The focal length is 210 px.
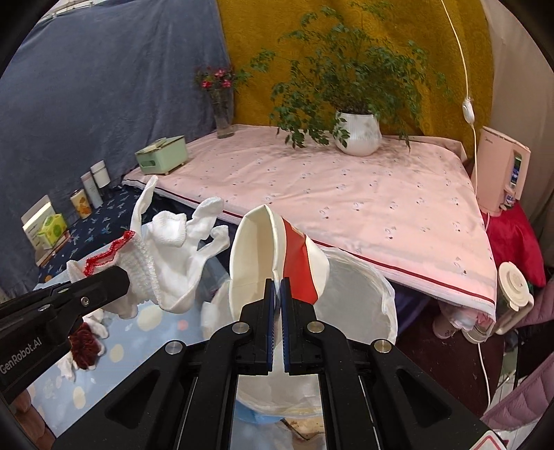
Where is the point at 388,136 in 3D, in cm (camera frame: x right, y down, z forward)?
(45.2, -39.7, 73.9)

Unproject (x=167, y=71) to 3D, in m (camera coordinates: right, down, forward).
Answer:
(-0.594, -0.858, 0.782)

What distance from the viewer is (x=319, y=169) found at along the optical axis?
0.552 m

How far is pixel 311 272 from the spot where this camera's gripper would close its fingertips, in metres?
0.027

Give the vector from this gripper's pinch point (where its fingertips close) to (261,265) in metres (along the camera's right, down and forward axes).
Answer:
(-0.012, -0.015, 0.010)

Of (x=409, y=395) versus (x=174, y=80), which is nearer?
(x=409, y=395)

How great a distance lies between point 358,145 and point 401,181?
185mm

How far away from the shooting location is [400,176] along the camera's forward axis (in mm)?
489

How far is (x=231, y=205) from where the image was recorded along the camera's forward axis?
448 mm

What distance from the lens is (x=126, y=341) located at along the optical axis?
0.814ft

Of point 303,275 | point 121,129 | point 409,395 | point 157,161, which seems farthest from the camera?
point 121,129

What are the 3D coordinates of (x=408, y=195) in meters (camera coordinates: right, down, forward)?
(0.290, -0.084, 0.414)

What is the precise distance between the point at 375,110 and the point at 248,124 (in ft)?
3.010

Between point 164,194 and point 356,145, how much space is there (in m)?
0.613

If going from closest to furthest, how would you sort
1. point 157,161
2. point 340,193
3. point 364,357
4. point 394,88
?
point 364,357
point 340,193
point 394,88
point 157,161

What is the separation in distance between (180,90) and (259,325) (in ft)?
4.196

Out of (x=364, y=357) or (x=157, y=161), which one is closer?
(x=364, y=357)

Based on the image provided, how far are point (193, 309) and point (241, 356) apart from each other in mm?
272

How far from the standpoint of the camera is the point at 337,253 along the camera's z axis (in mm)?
317

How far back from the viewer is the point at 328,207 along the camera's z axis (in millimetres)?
405

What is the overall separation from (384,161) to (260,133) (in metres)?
0.662

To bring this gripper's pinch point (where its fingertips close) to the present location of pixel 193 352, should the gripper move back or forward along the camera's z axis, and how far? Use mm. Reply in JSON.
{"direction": "back", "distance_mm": 61}

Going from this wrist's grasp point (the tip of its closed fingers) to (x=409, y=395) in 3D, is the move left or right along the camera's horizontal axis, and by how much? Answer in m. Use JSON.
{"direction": "right", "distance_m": 0.041}

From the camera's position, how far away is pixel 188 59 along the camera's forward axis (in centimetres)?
81.0

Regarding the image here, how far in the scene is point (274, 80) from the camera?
838mm

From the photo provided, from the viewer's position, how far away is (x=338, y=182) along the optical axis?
0.485m
